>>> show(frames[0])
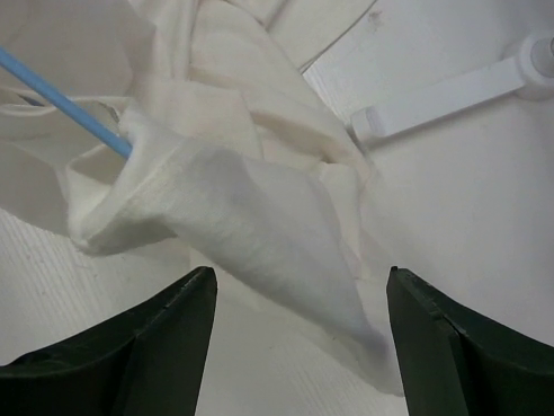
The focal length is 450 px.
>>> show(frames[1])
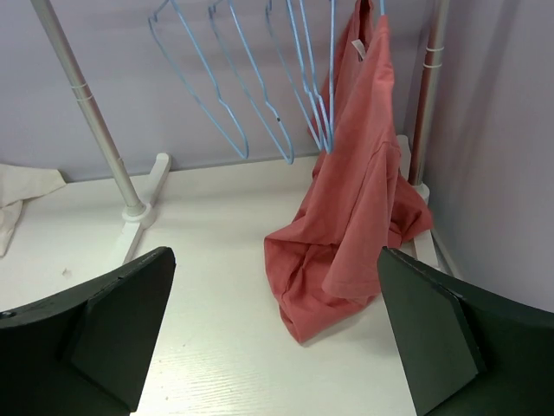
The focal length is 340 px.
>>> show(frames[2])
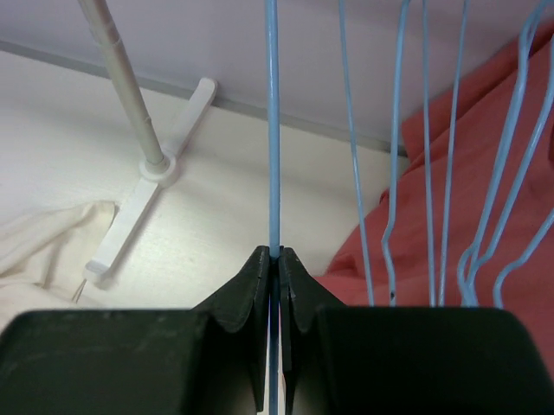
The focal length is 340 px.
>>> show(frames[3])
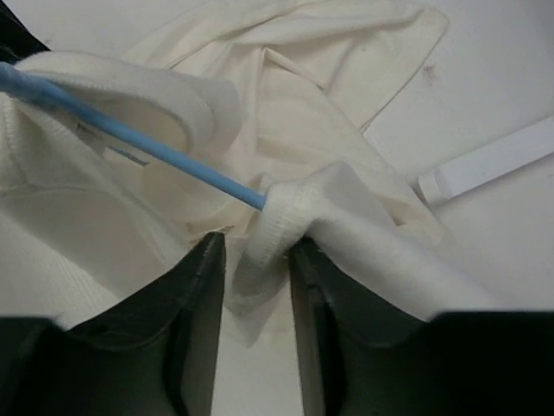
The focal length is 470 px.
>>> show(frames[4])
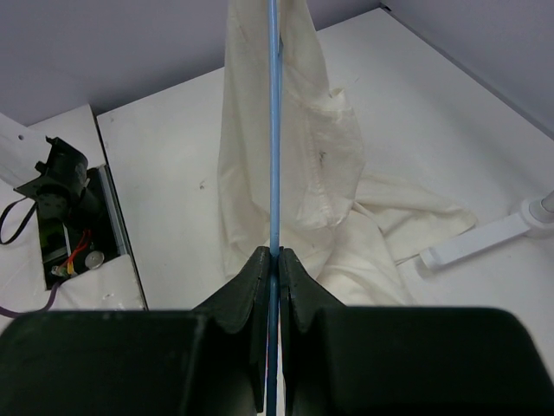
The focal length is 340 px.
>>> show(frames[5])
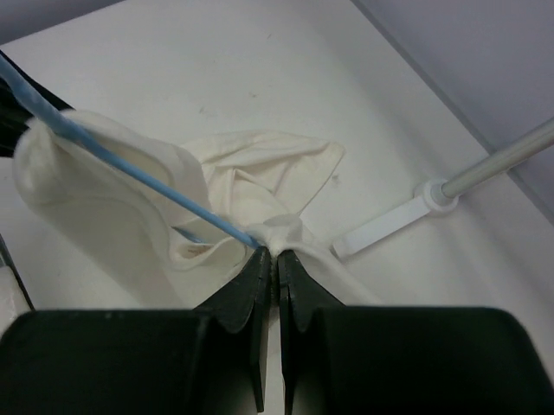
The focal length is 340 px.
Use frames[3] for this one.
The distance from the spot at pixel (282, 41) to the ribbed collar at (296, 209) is 30.6 cm.
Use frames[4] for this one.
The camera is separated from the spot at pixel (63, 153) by 45.7 cm.
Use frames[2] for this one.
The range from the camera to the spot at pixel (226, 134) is 57.9 cm.
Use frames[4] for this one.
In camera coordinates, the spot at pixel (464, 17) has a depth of 65.2 cm.
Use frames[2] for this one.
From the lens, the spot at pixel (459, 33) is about 40.8 cm away.
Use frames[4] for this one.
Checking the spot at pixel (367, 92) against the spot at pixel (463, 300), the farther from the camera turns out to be the spot at pixel (367, 92).
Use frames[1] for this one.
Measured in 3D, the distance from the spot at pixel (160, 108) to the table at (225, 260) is 35.5 cm.
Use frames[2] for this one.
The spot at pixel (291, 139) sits 58.6 cm from the camera.
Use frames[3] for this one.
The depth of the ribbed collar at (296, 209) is 13.3 cm.
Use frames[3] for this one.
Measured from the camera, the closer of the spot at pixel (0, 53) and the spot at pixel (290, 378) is the spot at pixel (0, 53).
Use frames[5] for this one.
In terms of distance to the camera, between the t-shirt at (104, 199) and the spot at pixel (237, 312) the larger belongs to the t-shirt at (104, 199).
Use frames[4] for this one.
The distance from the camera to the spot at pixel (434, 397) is 2.9 cm.
